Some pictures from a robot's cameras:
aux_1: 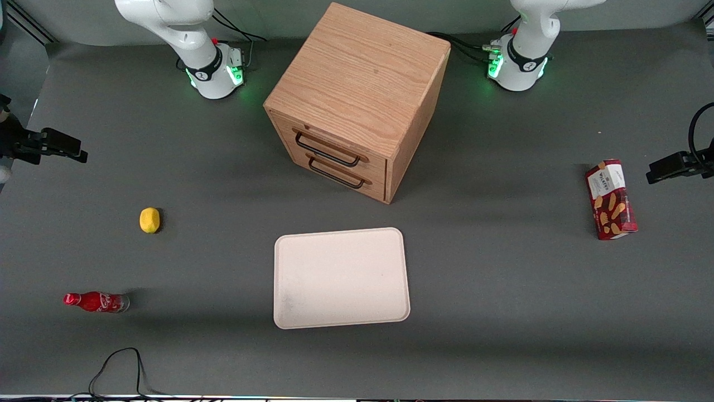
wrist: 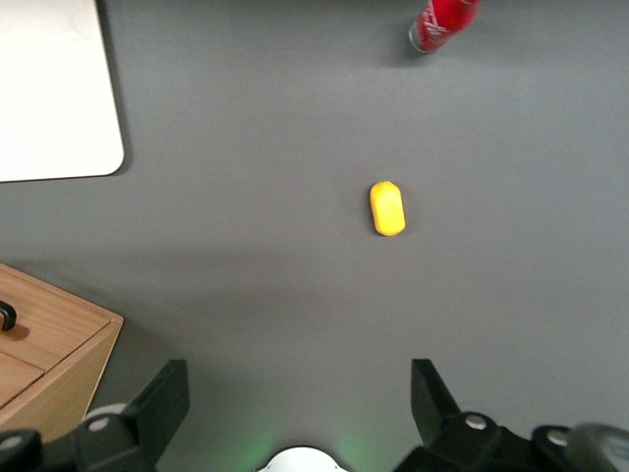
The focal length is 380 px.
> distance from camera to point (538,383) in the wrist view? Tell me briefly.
Its depth is about 661mm.
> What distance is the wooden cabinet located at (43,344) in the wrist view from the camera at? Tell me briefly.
The wooden cabinet located at (43,344) in the wrist view sits about 506mm away.
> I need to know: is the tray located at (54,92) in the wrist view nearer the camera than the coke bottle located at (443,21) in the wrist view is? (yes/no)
No.
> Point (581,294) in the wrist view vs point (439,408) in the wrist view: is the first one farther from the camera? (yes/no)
Yes.
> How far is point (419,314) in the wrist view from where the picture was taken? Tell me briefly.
Around 629mm.
